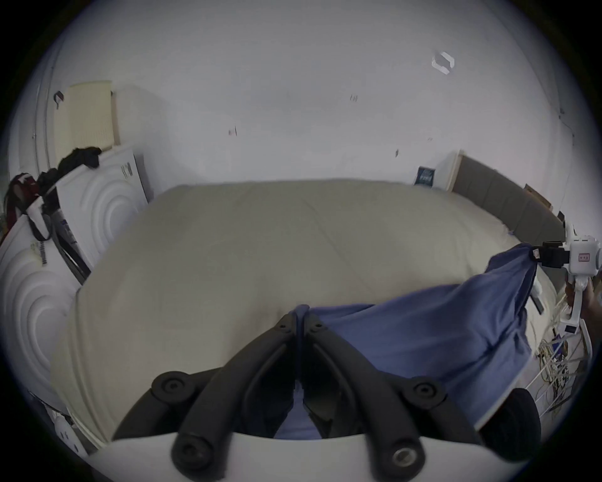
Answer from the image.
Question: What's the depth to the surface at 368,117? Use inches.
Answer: Around 31.3 in.

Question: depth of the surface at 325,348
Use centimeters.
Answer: It's 7.2 cm away.

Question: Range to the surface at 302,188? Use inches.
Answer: Roughly 31.1 in from the viewpoint.

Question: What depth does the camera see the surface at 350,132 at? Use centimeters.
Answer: 84.9 cm.

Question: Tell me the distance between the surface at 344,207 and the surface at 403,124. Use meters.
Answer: Somewhere around 0.773 m.

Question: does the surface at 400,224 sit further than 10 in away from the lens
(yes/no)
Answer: yes

